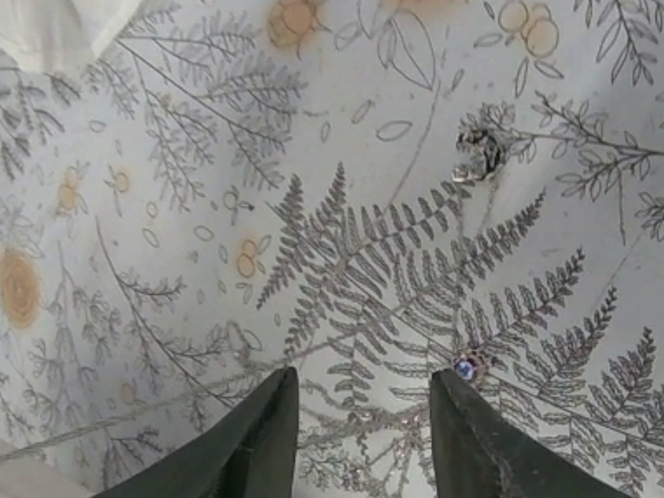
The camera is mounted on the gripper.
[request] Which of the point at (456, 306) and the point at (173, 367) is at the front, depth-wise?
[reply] point at (456, 306)
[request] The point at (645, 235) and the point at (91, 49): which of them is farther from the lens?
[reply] point at (91, 49)
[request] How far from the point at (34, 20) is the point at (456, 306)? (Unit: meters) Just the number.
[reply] 0.214
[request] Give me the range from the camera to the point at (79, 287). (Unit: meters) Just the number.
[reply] 0.313
